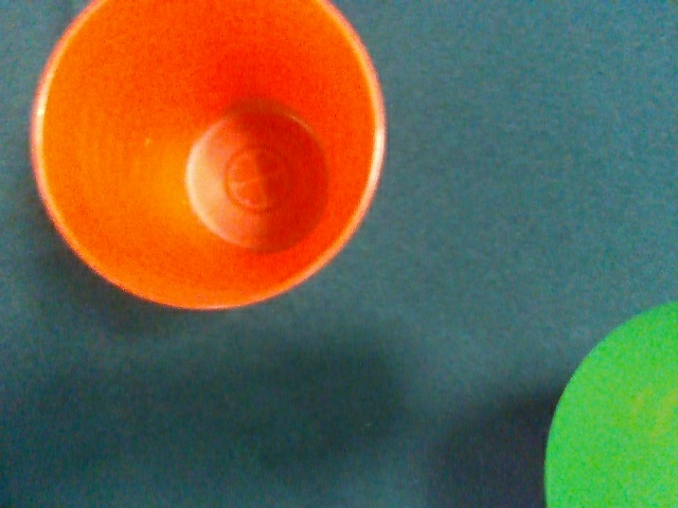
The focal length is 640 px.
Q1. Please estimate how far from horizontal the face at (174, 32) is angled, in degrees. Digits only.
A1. 82

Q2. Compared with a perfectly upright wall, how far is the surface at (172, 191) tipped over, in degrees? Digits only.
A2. 8

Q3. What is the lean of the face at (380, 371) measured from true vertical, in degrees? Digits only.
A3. 90

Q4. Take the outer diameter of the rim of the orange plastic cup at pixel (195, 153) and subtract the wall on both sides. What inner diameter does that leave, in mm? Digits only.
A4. 72

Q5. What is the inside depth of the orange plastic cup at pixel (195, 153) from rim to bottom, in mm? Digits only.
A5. 84

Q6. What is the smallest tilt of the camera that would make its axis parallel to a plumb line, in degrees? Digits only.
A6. 1

